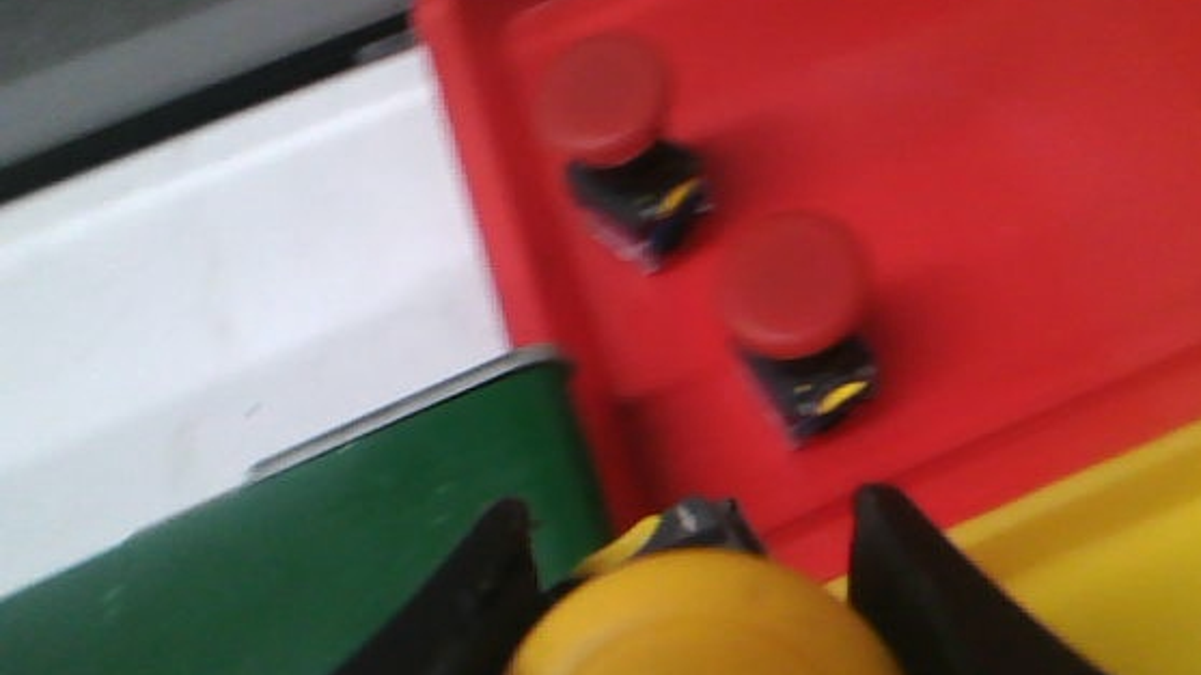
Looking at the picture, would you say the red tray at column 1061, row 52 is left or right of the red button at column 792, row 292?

right

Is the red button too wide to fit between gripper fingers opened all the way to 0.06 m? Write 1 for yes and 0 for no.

0

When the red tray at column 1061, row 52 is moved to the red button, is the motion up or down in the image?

down

